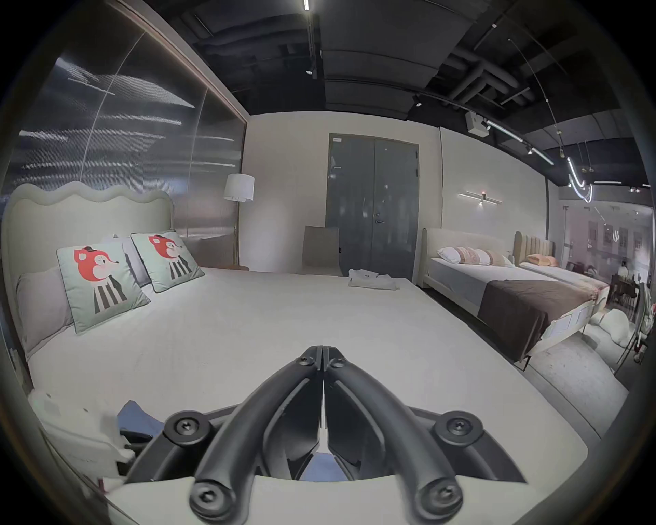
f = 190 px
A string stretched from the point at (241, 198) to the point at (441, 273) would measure 2.73 m.
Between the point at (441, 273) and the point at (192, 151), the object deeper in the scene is the point at (441, 273).
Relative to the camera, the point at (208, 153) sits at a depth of 1.81 m.
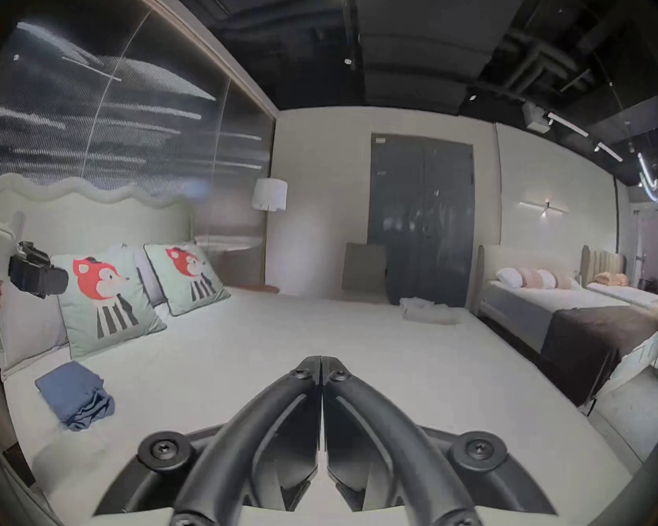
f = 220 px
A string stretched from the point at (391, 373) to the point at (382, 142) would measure 2.87 m.
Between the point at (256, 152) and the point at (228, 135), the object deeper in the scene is the point at (256, 152).
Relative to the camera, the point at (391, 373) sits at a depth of 0.60 m.
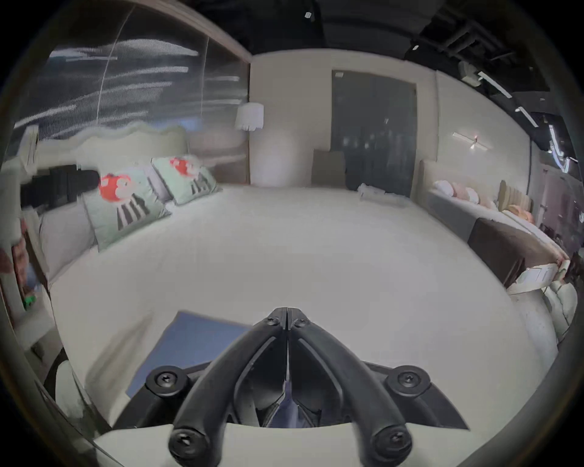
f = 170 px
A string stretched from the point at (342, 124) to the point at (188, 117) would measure 2.15 m.
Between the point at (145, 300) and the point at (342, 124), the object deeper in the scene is the point at (342, 124).
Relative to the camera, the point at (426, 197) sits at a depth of 2.11 m.
